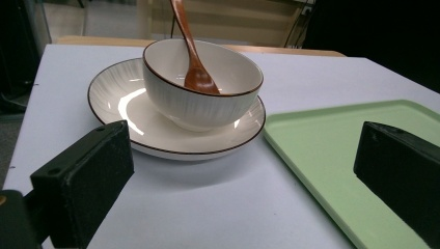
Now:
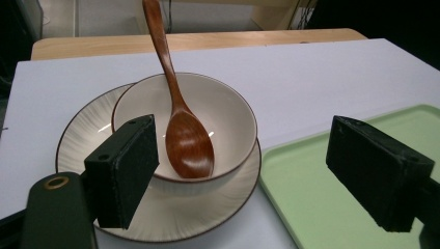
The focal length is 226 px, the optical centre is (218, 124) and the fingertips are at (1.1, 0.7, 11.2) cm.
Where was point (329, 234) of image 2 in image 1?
[331, 179]
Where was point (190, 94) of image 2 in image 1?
[205, 59]
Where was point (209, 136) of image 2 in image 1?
[218, 90]
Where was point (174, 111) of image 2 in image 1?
[191, 66]
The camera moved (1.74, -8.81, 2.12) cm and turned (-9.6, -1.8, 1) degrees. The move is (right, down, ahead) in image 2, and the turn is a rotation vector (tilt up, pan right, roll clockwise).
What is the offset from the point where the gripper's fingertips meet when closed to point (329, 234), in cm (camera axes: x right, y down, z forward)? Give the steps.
Match in image 1: (331, 179)
Lens distortion: small
Without the rotation = (331, 179) rotated by (9.6, 1.8, -1) degrees = (338, 139)
Shift in y = 139 - 234 = -95 px
Pixels from centre = 139 - 124 = 15 px
Depth = (focal length * move down - pixels from centre * move ahead) / shift = (226 * (-8.81) - 15 * 2.12) / (-95) = (-1991.06 - 31.8) / (-95) = -2022.86 / (-95) = 21.3 cm
Right of the camera: about 10.6 cm
Down from the camera: about 10.6 cm
From the fingertips = (right, down, depth) - fingertips = (10.6, 10.6, 21.3) - (1.1, 0.7, 11.2) = (9.5, 9.9, 10.1) cm
If I closed now, would that point be between the fingertips? no
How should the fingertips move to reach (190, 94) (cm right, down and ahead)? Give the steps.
Match in image 1: (205, 59)
Lens distortion: small
Without the rotation = (205, 59) rotated by (9.6, 1.8, -1) degrees = (210, 16)
Shift in y = 16 - 94 = -78 px
Pixels from centre = 16 - 124 = -108 px
Depth = (focal length * move down - pixels from centre * move ahead) / shift = (226 * (-8.81) - (-108) * 2.12) / (-78) = (-1991.06 - (-228.96)) / (-78) = -1762.1 / (-78) = 22.6 cm
Right of the camera = (x - centre x) * depth / focal length = (190 - 218) * 22.6 / 226 = -2.8 cm
Down from the camera = (y - centre y) * depth / focal length = (94 - 124) * 22.6 / 226 = -3.0 cm
From the fingertips = (right, down, depth) - fingertips = (-2.8, -3.0, 22.6) - (1.1, 0.7, 11.2) = (-3.9, -3.7, 11.4) cm
If I closed now, would that point be between the fingertips? no
